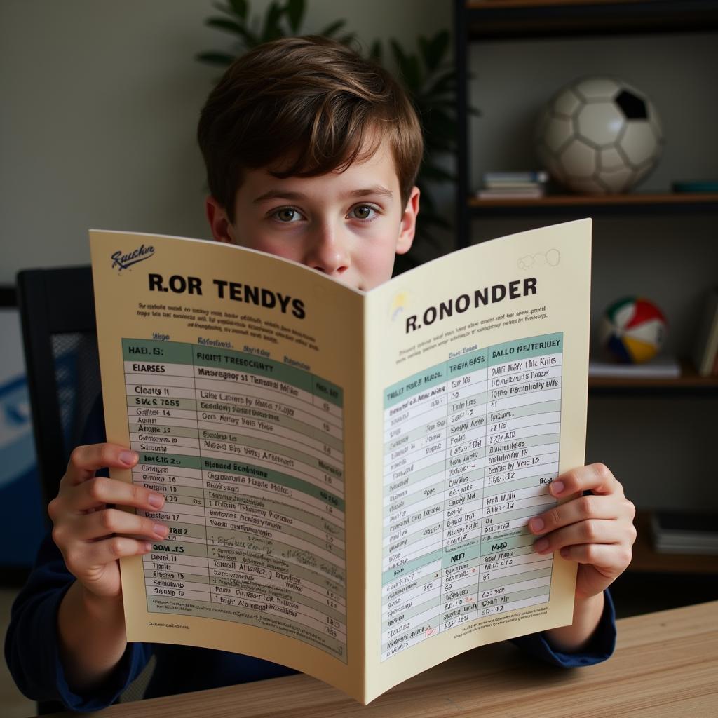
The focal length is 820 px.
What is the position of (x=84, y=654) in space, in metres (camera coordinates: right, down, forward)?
(-0.24, 0.26, 0.73)

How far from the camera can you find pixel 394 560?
23.4 inches

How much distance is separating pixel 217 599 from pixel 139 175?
195cm

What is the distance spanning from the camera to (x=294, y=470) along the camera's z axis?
59 cm

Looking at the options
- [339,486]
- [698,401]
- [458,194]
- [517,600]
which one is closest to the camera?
[339,486]

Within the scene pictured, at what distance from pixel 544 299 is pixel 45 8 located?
2195 mm

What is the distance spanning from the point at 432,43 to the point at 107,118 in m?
0.95

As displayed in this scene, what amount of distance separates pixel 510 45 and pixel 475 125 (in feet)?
0.72

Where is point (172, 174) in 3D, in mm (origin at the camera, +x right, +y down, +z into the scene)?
(-538, -534, 2375)

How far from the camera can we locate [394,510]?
58 centimetres

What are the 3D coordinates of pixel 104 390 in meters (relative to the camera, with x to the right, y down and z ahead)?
(-0.19, 0.02, 0.62)

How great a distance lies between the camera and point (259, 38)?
216 cm

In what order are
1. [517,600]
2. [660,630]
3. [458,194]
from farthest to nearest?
1. [458,194]
2. [660,630]
3. [517,600]

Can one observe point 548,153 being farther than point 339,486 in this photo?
Yes

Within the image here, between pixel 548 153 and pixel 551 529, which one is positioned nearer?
pixel 551 529

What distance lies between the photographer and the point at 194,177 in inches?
93.3

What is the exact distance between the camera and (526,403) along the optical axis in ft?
2.10

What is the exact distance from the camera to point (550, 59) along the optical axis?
7.13 ft

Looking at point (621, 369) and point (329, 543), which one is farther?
point (621, 369)

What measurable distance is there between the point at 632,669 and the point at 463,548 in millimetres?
237

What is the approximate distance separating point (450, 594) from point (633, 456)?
187 centimetres

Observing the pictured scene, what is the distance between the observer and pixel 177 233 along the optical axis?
2393 mm

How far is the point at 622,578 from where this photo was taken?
2.05 m
